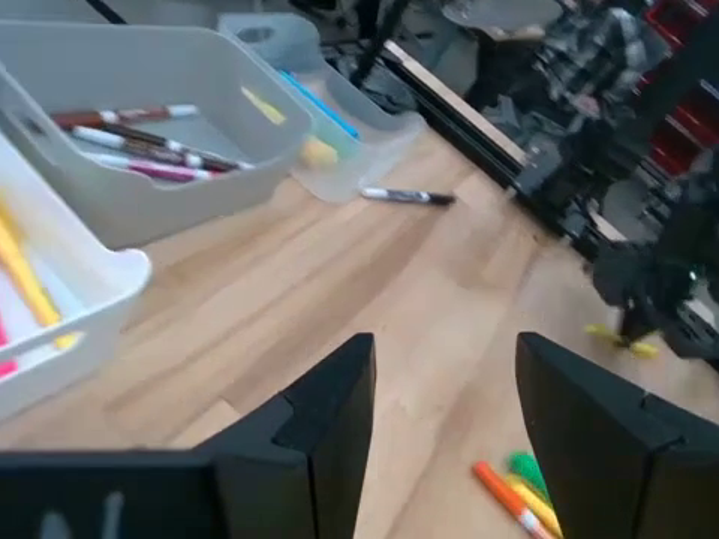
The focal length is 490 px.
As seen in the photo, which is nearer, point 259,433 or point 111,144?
point 259,433

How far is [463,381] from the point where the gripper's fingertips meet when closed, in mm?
326

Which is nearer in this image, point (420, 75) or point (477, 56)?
point (420, 75)

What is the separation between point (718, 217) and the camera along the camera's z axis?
16.53 inches

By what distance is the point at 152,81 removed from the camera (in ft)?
1.415

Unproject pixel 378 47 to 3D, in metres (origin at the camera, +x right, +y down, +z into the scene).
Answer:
(0.026, -0.300, 0.654)

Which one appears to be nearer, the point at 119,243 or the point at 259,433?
the point at 259,433

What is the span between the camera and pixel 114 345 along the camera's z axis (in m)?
0.301

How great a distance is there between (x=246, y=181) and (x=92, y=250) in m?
0.137

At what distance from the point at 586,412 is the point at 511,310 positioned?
1.530 ft

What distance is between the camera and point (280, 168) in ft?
1.362

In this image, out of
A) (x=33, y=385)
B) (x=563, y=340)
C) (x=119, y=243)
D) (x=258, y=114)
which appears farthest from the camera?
(x=563, y=340)

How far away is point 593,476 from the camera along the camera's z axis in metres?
0.070

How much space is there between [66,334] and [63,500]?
221 mm

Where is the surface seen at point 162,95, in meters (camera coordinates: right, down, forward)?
(-0.174, -0.155, 0.449)

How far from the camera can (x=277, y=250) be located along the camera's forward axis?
1.368 ft

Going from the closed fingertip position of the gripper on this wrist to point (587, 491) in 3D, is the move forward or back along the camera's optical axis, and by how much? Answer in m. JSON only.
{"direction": "back", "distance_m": 0.037}

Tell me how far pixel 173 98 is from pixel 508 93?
2708 millimetres

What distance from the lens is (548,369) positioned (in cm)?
8.4

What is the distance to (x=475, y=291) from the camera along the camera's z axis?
0.511 metres

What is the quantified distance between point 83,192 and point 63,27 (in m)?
0.129

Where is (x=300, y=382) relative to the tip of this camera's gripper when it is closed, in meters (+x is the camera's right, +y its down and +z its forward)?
(-0.030, -0.002, -0.027)

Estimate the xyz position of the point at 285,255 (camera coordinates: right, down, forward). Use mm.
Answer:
(-61, -12, 418)

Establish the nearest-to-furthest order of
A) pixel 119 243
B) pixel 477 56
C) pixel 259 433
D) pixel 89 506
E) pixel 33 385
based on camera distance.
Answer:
1. pixel 89 506
2. pixel 259 433
3. pixel 33 385
4. pixel 119 243
5. pixel 477 56

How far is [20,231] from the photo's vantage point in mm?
315

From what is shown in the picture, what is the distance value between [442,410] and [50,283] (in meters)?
0.284

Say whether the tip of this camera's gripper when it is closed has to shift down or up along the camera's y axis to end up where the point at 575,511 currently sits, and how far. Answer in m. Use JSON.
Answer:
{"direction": "down", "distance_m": 0.020}
